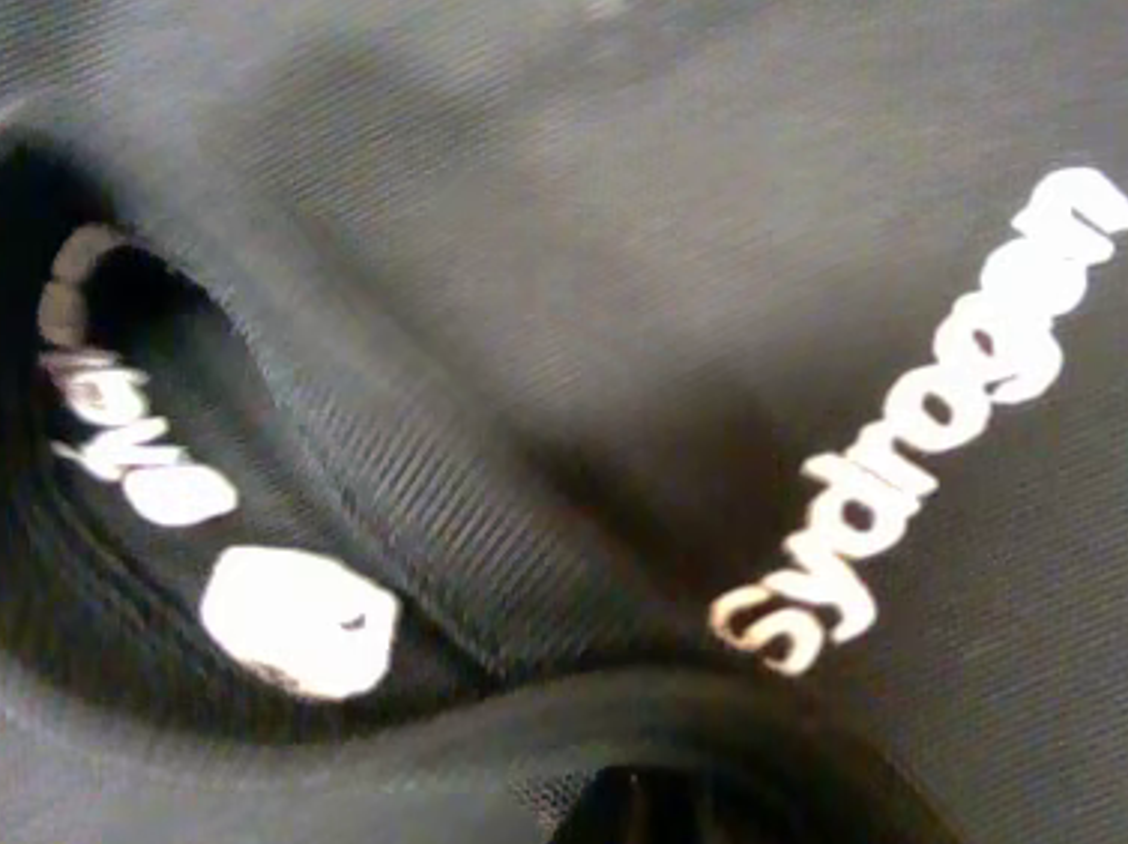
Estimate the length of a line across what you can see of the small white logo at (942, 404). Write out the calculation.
True span: about 6.3 cm
Edges: (758, 651), (1108, 184)
Span in the image = sqrt((1108 - 758)^2 + (651 - 184)^2) = 584 px
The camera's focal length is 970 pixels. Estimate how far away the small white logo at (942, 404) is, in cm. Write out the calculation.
Depth = focal length * true span / span in the image = 970 * 6.3 / 584 = 10.5 cm
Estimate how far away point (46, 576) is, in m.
0.105
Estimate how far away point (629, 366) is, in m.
0.106
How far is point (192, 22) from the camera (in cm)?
11.7
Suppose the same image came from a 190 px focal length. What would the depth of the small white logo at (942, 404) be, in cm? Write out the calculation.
Depth = focal length * true span / span in the image = 190 * 6.3 / 584 = 2.0 cm
